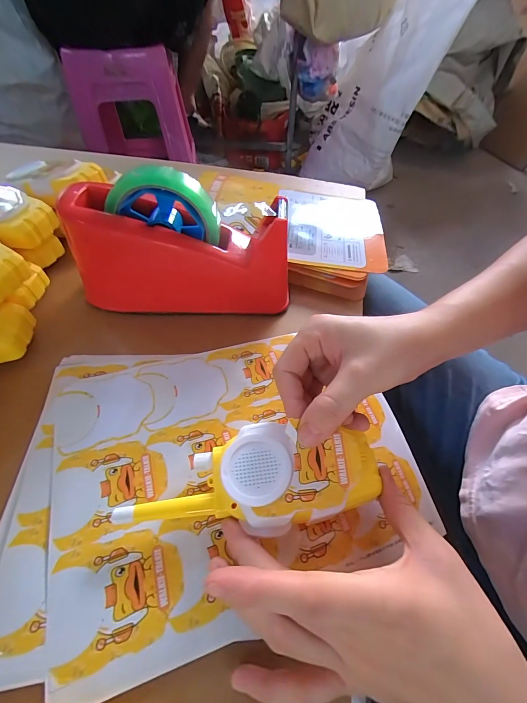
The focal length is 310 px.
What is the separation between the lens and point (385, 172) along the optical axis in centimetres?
124.2

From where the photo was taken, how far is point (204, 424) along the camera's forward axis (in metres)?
0.247

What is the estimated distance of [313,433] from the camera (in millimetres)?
190

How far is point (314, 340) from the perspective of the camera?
20.7 cm

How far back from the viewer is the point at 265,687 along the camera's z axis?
0.161m

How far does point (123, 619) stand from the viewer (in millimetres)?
175

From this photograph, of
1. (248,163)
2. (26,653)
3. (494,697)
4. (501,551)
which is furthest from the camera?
(248,163)

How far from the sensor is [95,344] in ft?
0.952

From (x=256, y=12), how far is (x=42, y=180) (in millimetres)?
2093

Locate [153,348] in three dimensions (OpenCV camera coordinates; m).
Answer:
(-0.102, -0.003, 0.290)

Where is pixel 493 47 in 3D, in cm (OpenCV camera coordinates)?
(92.6, -122.0, 125.7)

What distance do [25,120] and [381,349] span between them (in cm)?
144.9

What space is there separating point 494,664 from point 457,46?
70.47 inches

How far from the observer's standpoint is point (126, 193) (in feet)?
0.830

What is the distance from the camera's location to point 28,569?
0.610 ft

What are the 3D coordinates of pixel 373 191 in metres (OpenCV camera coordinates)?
(0.450, -0.651, 1.275)

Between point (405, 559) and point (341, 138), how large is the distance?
4.406 feet

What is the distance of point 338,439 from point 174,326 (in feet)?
0.631

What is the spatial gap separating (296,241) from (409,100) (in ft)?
3.268

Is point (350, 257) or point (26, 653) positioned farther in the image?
point (350, 257)

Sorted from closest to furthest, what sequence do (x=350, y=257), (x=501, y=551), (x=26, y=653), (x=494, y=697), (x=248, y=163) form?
(x=494, y=697) → (x=26, y=653) → (x=501, y=551) → (x=350, y=257) → (x=248, y=163)

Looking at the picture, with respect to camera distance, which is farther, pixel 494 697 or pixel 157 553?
pixel 157 553

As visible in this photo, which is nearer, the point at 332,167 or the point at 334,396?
the point at 334,396
